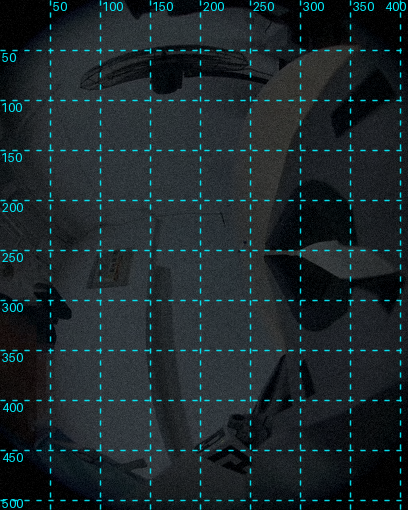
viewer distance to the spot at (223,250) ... 121 centimetres
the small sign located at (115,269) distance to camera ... 113 centimetres
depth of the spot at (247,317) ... 90 centimetres
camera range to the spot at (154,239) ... 130 centimetres
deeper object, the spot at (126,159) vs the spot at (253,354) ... the spot at (126,159)
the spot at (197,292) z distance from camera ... 107 centimetres
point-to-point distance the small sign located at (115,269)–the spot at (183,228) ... 89 centimetres
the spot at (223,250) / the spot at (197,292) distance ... 48 centimetres
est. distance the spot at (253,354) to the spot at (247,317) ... 30 centimetres
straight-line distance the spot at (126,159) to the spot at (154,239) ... 93 centimetres
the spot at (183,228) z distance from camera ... 141 centimetres
